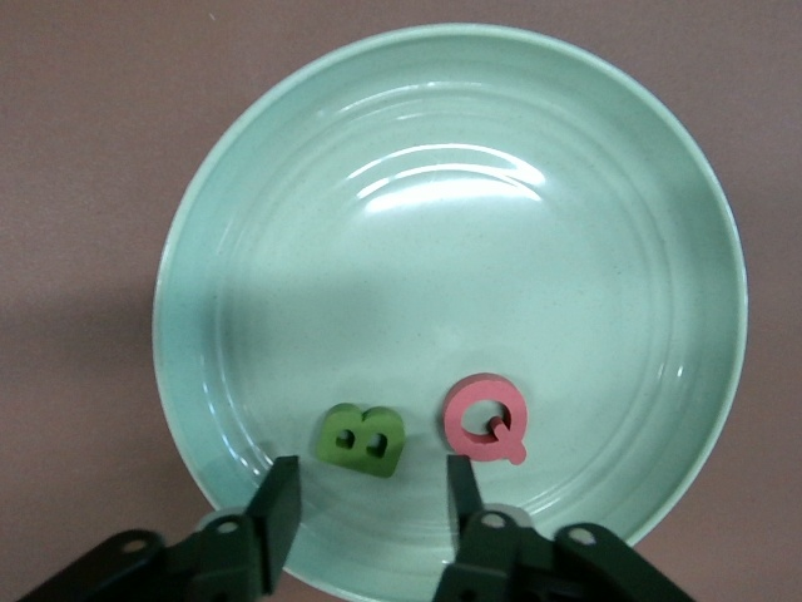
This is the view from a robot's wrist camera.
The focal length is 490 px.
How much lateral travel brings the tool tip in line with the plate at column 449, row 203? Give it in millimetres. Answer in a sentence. The left-right offset of the plate at column 449, row 203 with respect to the end effector is 27 mm right.
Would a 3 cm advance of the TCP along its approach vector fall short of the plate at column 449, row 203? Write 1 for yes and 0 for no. 0
